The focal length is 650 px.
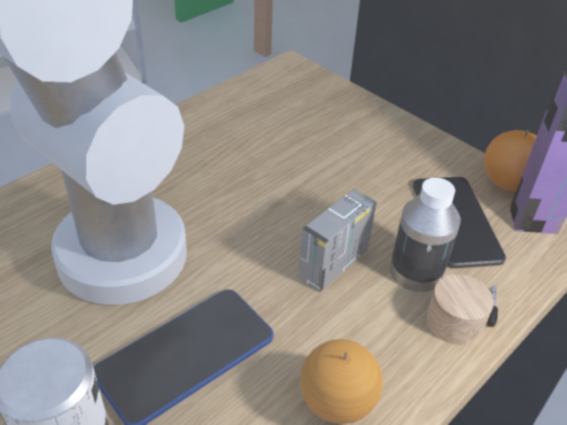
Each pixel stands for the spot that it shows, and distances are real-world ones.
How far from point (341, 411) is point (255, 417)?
0.269 feet

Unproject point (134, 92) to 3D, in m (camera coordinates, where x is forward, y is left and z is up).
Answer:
(0.523, 0.119, 0.096)

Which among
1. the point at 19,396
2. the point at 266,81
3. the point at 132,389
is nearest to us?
the point at 19,396

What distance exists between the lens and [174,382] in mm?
576

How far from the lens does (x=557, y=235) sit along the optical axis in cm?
74.3

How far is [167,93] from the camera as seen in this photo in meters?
2.538

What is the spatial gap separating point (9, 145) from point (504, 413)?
179.5 cm

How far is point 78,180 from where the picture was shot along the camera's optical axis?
1.779ft

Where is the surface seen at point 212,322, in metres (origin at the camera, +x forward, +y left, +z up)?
(0.625, 0.068, -0.105)

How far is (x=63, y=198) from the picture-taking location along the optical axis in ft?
2.478

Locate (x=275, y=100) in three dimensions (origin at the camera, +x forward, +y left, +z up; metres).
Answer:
(0.921, 0.011, 0.158)

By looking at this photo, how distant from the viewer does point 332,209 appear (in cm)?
65.2

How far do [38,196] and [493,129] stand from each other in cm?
68.9

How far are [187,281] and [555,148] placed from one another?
1.309 ft

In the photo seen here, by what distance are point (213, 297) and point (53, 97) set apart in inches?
9.91

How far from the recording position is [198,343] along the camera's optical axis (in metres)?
0.607

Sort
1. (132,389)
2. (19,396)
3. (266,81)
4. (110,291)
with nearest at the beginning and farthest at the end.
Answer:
(19,396) < (132,389) < (110,291) < (266,81)

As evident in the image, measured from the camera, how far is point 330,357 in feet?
1.760

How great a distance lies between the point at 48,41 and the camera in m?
0.433

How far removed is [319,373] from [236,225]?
0.815ft

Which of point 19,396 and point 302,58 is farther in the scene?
point 302,58

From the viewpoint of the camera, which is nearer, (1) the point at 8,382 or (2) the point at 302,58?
(1) the point at 8,382

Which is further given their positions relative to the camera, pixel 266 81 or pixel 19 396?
pixel 266 81
